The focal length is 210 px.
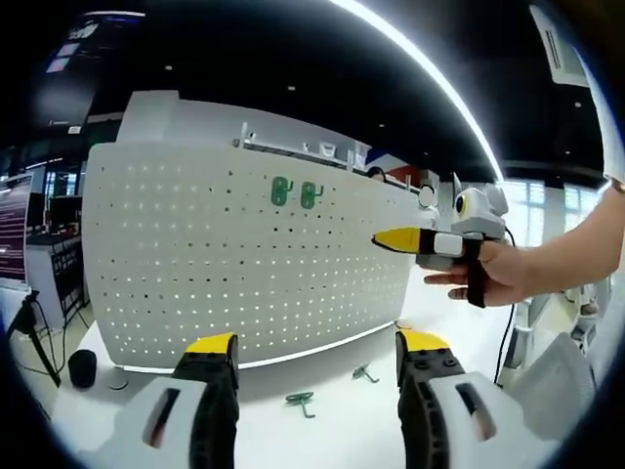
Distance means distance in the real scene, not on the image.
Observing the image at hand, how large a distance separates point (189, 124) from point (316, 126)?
1980 mm

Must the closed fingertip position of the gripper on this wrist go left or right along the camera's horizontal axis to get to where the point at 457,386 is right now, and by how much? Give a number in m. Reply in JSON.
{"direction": "right", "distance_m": 0.056}

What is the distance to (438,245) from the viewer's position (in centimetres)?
19.3

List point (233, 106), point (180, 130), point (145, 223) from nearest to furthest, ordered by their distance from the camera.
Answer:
point (145, 223) → point (180, 130) → point (233, 106)

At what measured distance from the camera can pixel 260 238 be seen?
0.304 m

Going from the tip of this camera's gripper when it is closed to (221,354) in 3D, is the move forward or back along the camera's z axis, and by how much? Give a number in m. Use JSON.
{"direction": "back", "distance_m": 0.042}

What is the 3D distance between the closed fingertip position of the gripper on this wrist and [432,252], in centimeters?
14.9

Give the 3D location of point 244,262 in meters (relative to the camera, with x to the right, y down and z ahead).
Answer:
(-0.105, 0.036, 0.295)

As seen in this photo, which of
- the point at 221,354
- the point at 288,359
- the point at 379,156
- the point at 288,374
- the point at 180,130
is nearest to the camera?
the point at 221,354

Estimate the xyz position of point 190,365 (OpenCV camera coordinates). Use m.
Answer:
(-0.054, 0.055, 0.065)

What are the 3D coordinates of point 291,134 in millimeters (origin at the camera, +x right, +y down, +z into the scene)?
(-360, -1579, 2851)

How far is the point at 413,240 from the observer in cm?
19.5

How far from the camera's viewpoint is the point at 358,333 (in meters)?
0.462

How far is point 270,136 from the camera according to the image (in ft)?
8.867

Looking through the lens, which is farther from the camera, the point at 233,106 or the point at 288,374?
the point at 233,106

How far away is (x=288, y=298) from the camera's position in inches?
13.51

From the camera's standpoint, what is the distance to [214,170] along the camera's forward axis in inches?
9.91

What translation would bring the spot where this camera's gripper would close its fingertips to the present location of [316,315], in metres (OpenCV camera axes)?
(0.006, 0.098, 0.258)

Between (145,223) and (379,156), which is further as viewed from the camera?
(379,156)

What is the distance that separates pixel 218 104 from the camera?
2213 millimetres

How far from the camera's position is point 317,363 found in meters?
0.354

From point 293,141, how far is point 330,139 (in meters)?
0.699

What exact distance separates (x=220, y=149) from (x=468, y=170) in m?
5.755

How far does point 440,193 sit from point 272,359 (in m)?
5.784

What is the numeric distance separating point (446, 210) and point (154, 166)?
5.753 meters

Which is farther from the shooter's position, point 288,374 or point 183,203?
point 288,374

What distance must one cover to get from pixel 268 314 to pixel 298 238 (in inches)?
5.41
